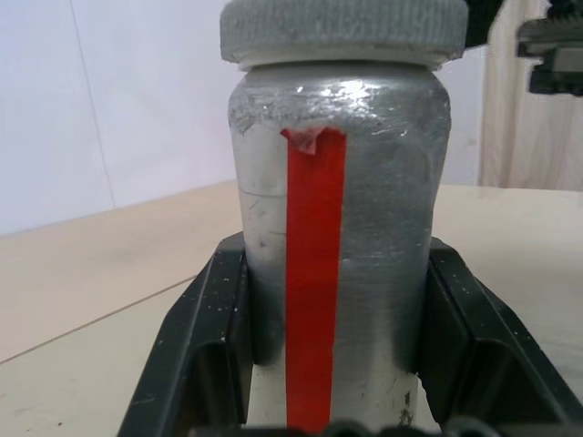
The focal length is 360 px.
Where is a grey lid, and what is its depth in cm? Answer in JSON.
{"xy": [264, 32], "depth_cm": 5.8}
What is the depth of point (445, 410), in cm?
6.7
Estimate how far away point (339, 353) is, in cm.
7.0
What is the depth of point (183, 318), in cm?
6.3
